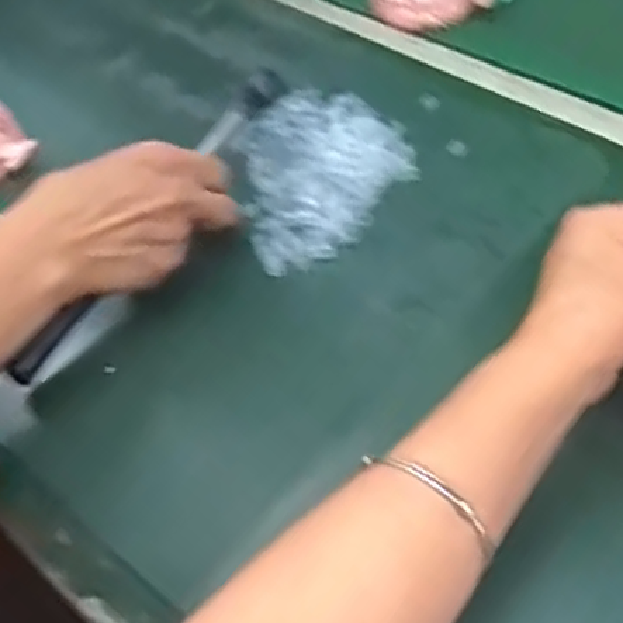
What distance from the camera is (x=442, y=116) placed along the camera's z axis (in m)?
0.61

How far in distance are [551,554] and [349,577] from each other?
124 mm

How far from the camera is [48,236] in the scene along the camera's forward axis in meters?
0.47

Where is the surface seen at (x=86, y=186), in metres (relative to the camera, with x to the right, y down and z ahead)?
(-0.120, -0.068, 0.481)

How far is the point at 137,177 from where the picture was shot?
48.9 cm

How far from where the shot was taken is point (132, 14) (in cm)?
80.5

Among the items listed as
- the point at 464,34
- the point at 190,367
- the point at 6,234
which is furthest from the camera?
the point at 464,34

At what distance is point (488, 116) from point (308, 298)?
0.642ft

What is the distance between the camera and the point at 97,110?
719mm

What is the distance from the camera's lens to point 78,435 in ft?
1.70

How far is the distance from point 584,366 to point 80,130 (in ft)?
1.64

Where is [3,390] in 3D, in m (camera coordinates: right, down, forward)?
(-0.173, 0.043, 0.521)

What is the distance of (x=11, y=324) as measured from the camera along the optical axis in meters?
0.47

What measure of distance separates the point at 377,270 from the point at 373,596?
0.25 metres

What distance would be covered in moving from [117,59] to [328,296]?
0.34 meters

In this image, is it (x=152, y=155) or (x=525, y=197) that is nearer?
(x=152, y=155)

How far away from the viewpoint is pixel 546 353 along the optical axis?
13.97 inches

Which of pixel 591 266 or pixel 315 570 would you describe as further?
pixel 591 266

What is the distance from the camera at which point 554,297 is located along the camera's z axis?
370 mm

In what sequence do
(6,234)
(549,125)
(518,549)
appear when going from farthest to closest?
(549,125), (6,234), (518,549)

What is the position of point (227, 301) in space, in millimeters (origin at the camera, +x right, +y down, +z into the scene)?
(-51, -7, 544)

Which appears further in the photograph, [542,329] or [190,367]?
[190,367]

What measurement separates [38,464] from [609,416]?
31.1 cm
